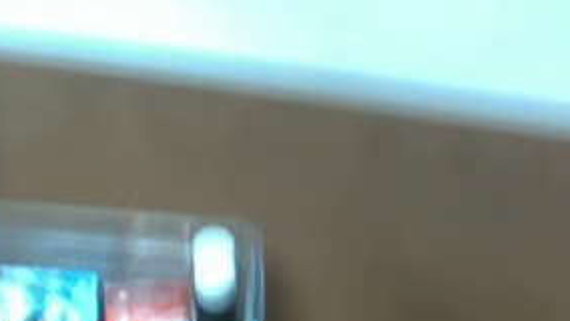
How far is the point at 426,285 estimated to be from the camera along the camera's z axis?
0.594 meters

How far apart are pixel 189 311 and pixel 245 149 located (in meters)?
0.246

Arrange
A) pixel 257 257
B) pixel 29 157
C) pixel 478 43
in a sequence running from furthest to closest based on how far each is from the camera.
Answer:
pixel 478 43
pixel 29 157
pixel 257 257

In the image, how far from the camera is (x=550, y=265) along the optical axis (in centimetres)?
62.3

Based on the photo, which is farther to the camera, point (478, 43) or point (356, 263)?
point (478, 43)

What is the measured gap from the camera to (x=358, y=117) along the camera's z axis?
0.764 meters

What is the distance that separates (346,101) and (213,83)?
0.514 feet

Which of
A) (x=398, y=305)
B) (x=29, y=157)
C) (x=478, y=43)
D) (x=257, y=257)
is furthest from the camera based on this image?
(x=478, y=43)

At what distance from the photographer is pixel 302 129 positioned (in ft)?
2.435

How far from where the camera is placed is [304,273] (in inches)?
23.29

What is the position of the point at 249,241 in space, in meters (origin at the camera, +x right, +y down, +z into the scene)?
(-0.034, 0.077, 0.614)

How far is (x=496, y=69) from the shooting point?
742 millimetres

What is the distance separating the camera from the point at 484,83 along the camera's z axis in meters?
0.755

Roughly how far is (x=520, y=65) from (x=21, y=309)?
0.554m

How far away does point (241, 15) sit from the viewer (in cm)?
73.9

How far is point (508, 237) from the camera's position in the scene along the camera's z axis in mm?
645

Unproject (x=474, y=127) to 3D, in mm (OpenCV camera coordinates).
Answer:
(201, -33, 764)

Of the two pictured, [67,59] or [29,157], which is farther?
[67,59]

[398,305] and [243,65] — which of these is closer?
[398,305]

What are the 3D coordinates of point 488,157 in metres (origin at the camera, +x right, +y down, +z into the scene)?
(0.206, -0.001, 0.729)

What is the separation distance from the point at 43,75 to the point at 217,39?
224 millimetres

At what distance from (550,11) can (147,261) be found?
0.456 meters

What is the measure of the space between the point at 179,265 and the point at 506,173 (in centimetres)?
36.6
